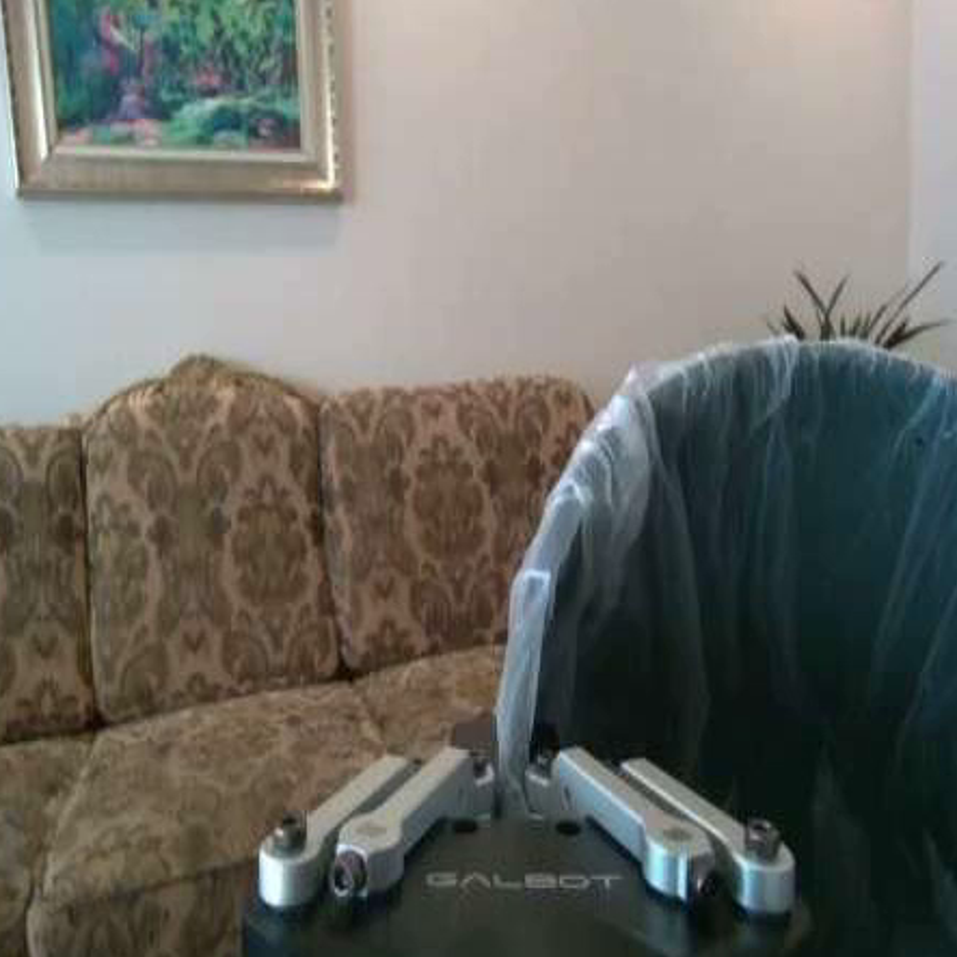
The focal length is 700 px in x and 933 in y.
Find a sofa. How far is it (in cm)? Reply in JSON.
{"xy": [135, 629], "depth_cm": 152.3}
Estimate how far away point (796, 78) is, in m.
2.426
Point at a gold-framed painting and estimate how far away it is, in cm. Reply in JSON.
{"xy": [171, 81], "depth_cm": 178.1}
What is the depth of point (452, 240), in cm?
205.8
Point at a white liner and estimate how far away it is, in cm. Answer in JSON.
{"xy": [569, 547], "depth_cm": 19.5}
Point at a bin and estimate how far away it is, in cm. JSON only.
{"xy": [845, 675], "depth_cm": 23.4}
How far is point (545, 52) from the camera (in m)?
2.114
